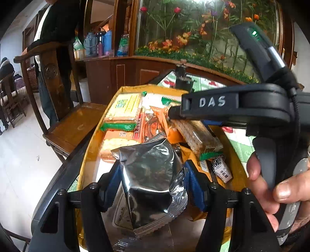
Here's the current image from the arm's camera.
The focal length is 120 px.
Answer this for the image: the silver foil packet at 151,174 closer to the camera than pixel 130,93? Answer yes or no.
Yes.
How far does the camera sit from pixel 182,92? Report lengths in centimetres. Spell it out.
Twenty-eight centimetres.
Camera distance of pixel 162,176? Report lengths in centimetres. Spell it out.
Nine centimetres.
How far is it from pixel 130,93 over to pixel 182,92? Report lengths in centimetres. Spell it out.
Thirteen centimetres.
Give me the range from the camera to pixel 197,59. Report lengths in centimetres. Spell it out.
One hundred eleven centimetres.
